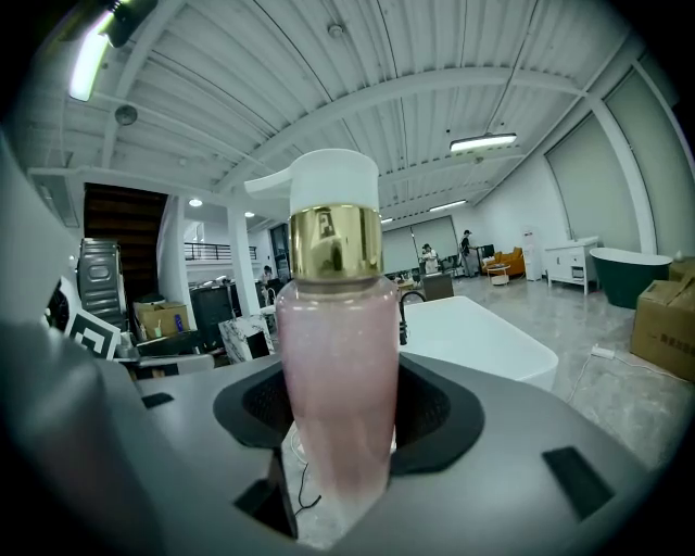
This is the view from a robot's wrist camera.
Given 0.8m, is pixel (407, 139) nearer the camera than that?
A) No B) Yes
A
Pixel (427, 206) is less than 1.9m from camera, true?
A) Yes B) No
B
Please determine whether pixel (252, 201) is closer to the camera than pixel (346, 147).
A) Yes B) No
B
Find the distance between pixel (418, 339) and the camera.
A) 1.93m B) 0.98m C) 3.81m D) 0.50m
B
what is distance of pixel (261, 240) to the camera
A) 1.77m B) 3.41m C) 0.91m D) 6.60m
D
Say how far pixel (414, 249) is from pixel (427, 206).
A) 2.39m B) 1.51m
B
